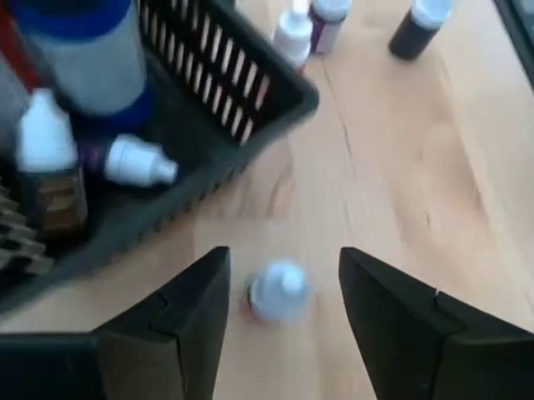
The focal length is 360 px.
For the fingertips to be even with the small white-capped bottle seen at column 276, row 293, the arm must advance 0.011 m.
